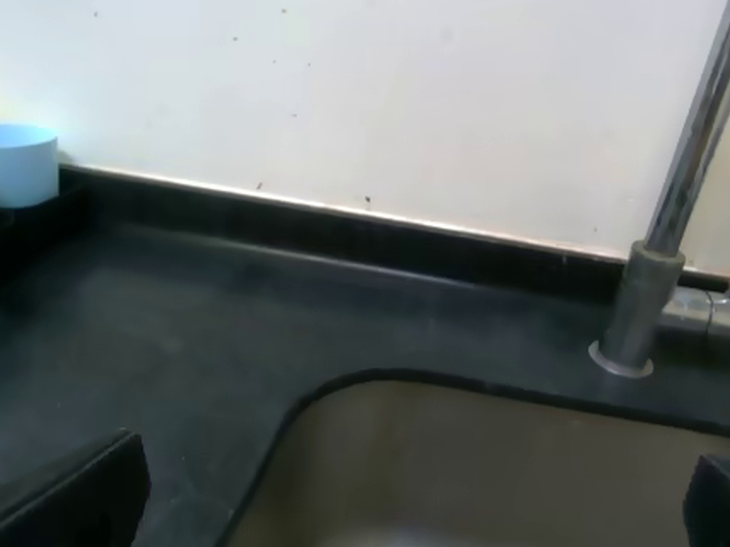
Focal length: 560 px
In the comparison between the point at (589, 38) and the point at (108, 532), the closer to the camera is the point at (108, 532).
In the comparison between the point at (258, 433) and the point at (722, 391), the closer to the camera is the point at (258, 433).
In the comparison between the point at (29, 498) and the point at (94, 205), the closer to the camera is the point at (29, 498).
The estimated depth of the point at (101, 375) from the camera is 0.35 meters.
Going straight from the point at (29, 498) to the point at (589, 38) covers 0.44 meters.
